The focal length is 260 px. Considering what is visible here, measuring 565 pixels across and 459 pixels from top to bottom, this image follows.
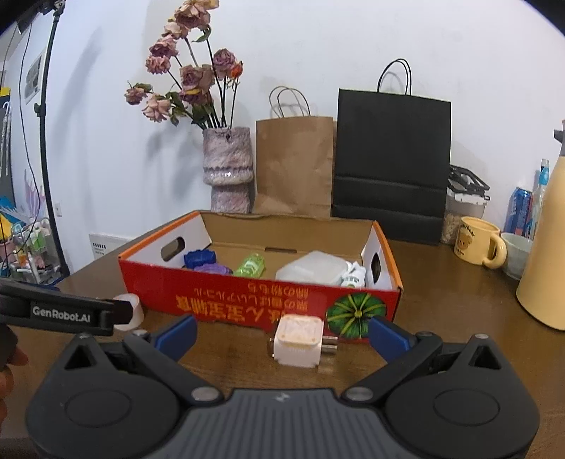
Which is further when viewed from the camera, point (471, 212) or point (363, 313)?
point (471, 212)

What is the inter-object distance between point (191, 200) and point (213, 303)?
0.647 meters

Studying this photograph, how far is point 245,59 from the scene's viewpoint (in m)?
0.595

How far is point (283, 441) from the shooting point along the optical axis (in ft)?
0.135

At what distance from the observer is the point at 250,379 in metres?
0.221

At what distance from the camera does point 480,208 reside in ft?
1.559

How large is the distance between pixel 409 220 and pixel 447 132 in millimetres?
222

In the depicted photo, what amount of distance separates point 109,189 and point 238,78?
741 millimetres

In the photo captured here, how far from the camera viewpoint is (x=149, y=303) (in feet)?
1.002

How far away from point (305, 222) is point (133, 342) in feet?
1.325

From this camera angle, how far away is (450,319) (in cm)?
29.1

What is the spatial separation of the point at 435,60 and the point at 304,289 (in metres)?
0.683

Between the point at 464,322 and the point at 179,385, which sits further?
the point at 464,322

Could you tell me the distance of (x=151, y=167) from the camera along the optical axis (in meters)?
0.833

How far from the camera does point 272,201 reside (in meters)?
0.675

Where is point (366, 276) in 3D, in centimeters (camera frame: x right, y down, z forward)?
(12.2, 3.2, 37.8)

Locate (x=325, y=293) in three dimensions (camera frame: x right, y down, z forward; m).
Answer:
(0.039, 0.036, 0.243)

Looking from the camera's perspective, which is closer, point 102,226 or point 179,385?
point 179,385

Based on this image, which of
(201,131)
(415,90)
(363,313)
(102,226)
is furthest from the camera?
(102,226)

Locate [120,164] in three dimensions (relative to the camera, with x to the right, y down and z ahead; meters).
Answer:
(-0.664, -0.368, 0.872)

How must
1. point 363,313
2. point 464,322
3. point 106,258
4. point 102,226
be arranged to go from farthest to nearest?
1. point 102,226
2. point 106,258
3. point 464,322
4. point 363,313

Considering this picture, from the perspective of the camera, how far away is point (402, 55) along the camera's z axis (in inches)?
18.72

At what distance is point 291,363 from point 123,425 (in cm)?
21.2
